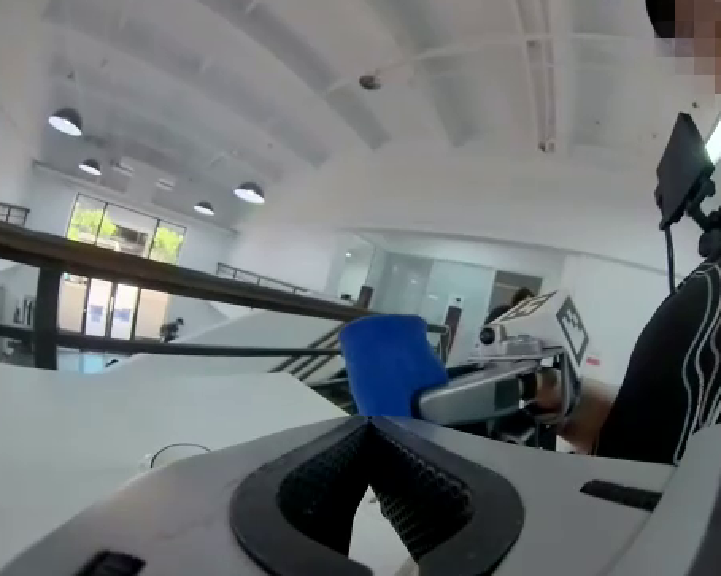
Q1. Camera-to-spot at pixel (434, 456) range, in m? Return JSON.
A1. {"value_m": 0.07}

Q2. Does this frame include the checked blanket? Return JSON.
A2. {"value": false}

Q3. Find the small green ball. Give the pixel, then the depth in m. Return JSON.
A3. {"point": null, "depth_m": null}

Q4. Distance from camera to the cloth: does it exceed 0.1 m? Return JSON.
A4. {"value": true}

Q5. I'd like the distance from the camera to the spot at pixel (281, 116). (in m) Return JSON.
A5. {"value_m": 3.59}

